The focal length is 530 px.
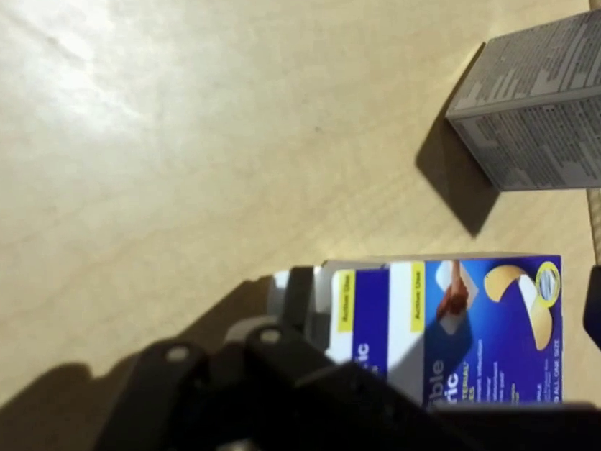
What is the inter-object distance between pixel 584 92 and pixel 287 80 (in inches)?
3.92

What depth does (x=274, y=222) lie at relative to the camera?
0.175 metres

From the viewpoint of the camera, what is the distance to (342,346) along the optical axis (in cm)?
14.8

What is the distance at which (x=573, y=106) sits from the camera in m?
0.175

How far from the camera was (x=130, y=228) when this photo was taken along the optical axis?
0.149 m

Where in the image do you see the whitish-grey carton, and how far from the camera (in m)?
(554, 109), 0.181 m

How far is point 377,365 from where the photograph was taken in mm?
154

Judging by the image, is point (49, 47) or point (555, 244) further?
point (555, 244)

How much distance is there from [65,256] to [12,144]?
0.030m

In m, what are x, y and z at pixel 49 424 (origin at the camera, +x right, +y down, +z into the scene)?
(-0.063, 0.050, 0.139)

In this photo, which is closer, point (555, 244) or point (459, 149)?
point (459, 149)

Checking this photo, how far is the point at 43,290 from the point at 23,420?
0.032 meters

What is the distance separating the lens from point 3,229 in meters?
0.133

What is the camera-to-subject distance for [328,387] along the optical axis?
94 millimetres

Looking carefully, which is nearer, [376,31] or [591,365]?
[376,31]

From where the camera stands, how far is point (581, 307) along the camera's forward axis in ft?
0.482

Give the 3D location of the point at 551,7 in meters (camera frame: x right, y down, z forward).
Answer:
(0.133, -0.116, 0.269)

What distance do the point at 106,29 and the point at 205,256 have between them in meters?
0.067
